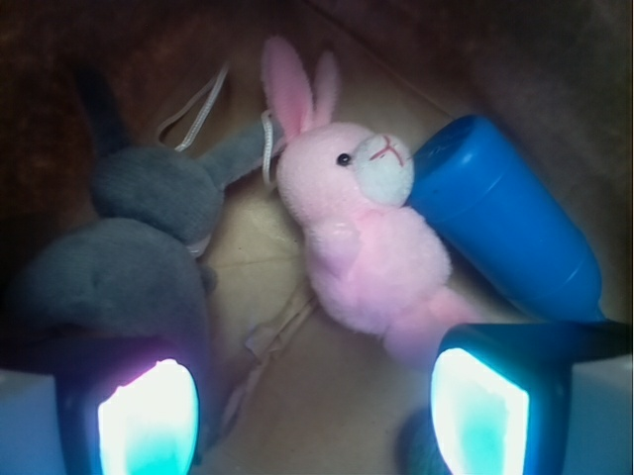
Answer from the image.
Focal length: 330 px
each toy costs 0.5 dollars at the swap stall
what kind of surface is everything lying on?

it's all lying on a dim, brownish surface that looks like cardboard.

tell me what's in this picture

a pink plush bunny lies between a grey plush toy and a blue plastic object, with two glowing gripper fingers at the bottom.

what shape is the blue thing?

roughly cylindrical, like a bottle

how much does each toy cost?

each toy costs 0.5 dollars.

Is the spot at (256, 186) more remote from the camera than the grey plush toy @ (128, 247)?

Yes

